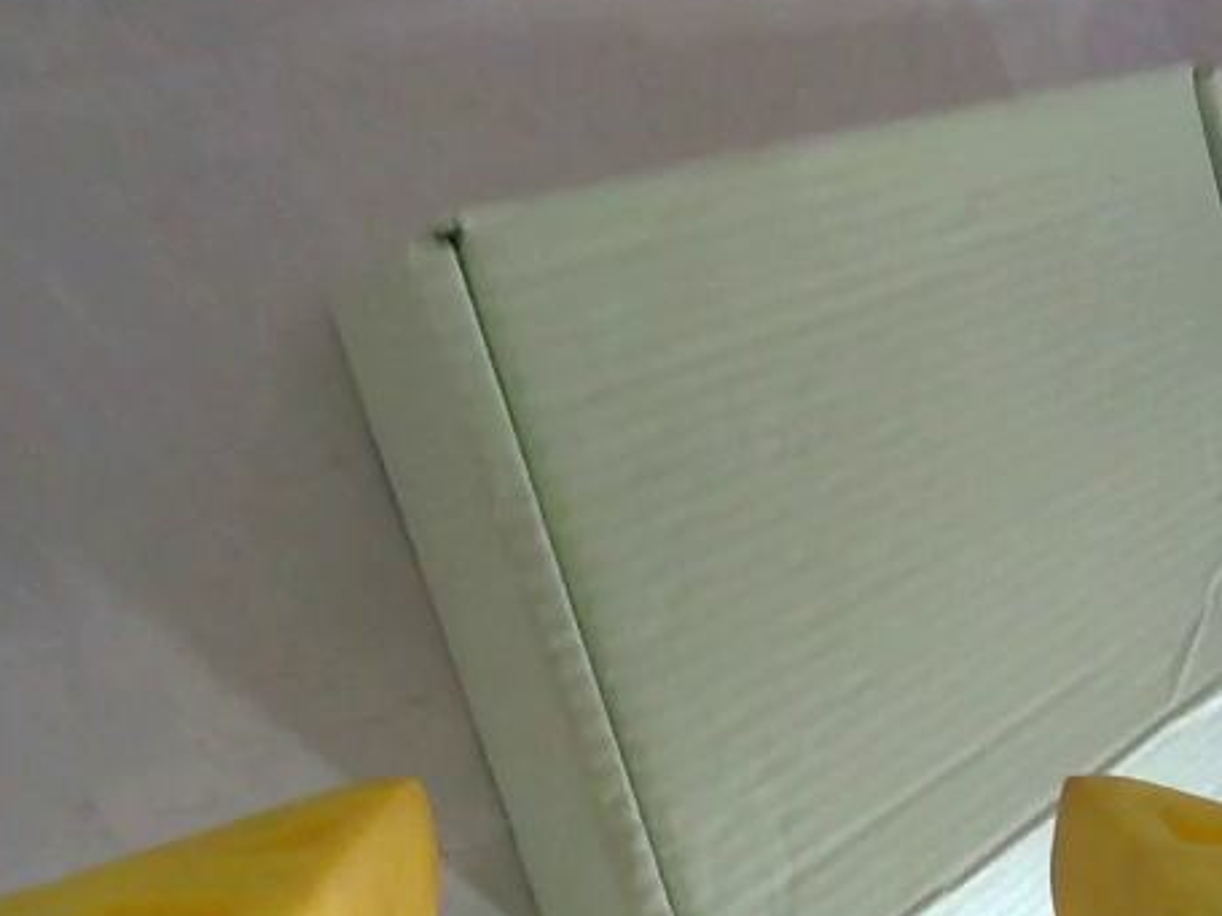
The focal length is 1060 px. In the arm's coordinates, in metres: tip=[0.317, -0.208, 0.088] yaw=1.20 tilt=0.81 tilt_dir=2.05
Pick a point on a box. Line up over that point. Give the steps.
Box: at (852, 484)
Going straight down, the gripper lands at: (589, 780)
Error right in the image ≈ 0.035 m
Error up in the image ≈ 0.034 m
Image right, in the arm's axes = (cos(yaw), sin(yaw)) = (cos(1.20), sin(1.20)) = (0.362, 0.932)
Image up, in the arm's axes = (-sin(yaw), cos(yaw)) = (-0.932, 0.362)
Move = error right × image right + error up × image up = 0.035 × (0.362, 0.932) + 0.034 × (-0.932, 0.362) = (-0.019, 0.045) m
Target = tip + move = (0.317, -0.208) + (-0.019, 0.045) = (0.298, -0.163) m
Length of the move = √((-0.019)² + 0.045²) = 0.049 m
Lined up before the move (within 0.02 m)? 0.049 ≥ 0.02, so no
